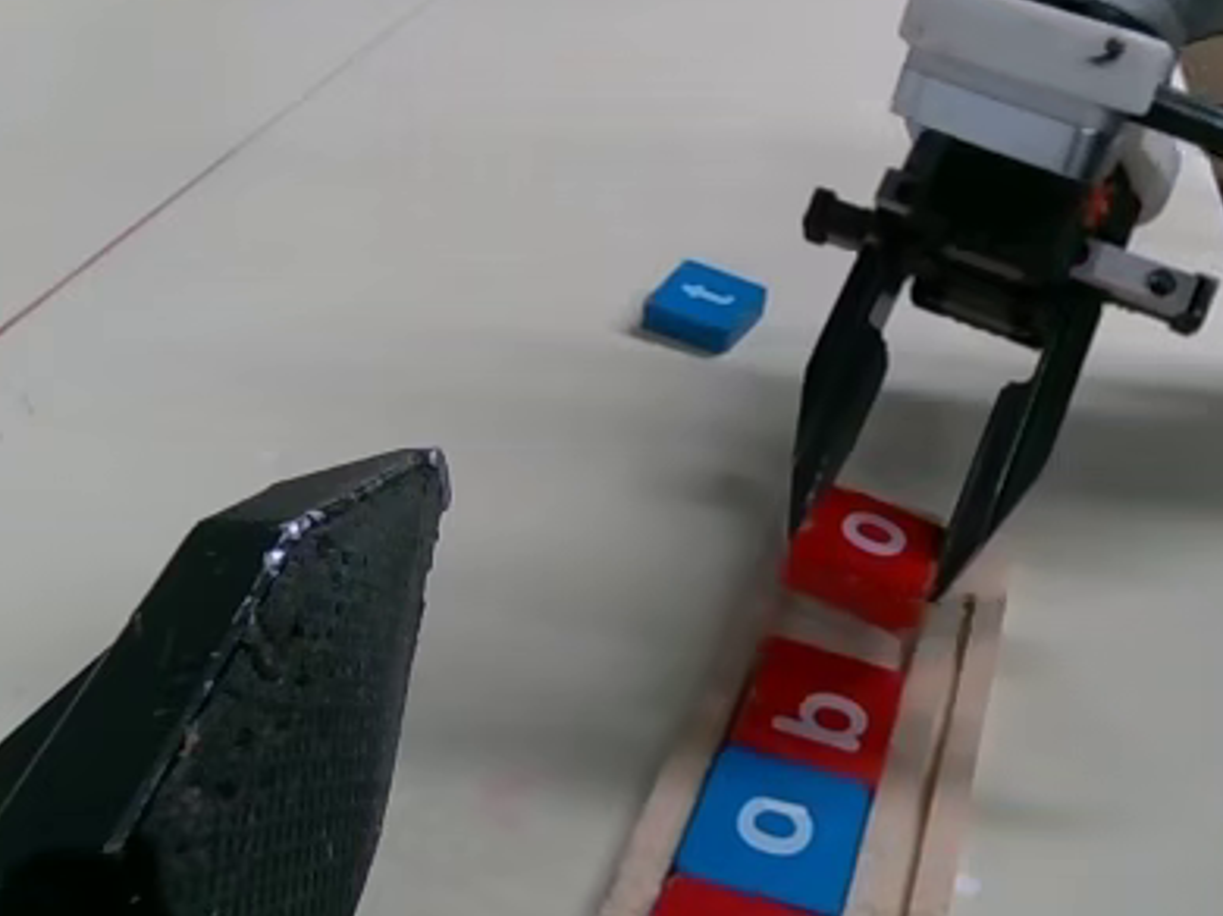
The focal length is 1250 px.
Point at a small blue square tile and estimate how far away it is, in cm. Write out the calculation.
Location: (772, 832)
Edges: (698, 805), (857, 855)
Size in pixels = sqrt((857 - 698)^2 + (855 - 805)^2) = 167 px
True size ≈ 3.2 cm
Depth = focal length * true size / size in pixels = 1250 * 3.2 / 167 = 24.0 cm
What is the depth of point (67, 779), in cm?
5.9
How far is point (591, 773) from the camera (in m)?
0.26
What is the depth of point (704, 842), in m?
0.23
